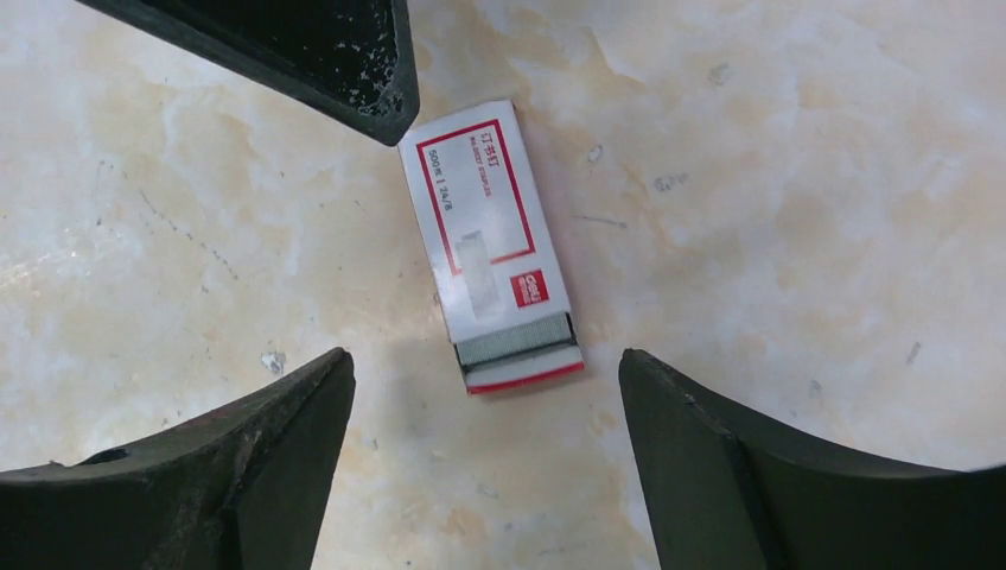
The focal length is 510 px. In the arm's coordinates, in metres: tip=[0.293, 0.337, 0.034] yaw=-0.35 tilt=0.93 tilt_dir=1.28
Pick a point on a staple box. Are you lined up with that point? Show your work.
Staple box: pixel (486, 227)
Spot straight below the gripper: (492, 356)
Offset right in the picture ≈ -0.002 m
Offset up in the picture ≈ 0.040 m
Picture right, in the arm's axes = (cos(yaw), sin(yaw)) = (cos(-0.35), sin(-0.35)) = (0.939, -0.343)
Picture up, in the arm's axes = (-sin(yaw), cos(yaw)) = (0.343, 0.939)
Move = offset right × picture right + offset up × picture up = -0.002 × (0.939, -0.343) + 0.040 × (0.343, 0.939) = (0.012, 0.038) m
New position = tip + move = (0.293, 0.337) + (0.012, 0.038) = (0.305, 0.375) m
Distance to move = √(0.012² + 0.038²) = 0.040 m
Lined up (within 0.02 m)? 0.040 ≥ 0.02, so no
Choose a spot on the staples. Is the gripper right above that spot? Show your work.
Staples: pixel (516, 340)
Spot straight below the gripper: (492, 356)
Offset right in the picture ≈ 0.006 m
Offset up in the picture ≈ 0.006 m
Picture right, in the arm's axes = (cos(yaw), sin(yaw)) = (cos(-0.35), sin(-0.35)) = (0.939, -0.343)
Picture up, in the arm's axes = (-sin(yaw), cos(yaw)) = (0.343, 0.939)
Move = offset right × picture right + offset up × picture up = 0.006 × (0.939, -0.343) + 0.006 × (0.343, 0.939) = (0.008, 0.004) m
New position = tip + move = (0.293, 0.337) + (0.008, 0.004) = (0.301, 0.341) m
Distance to move = √(0.008² + 0.004²) = 0.009 m
Lined up (within 0.02 m)? 0.009 < 0.02, so yes
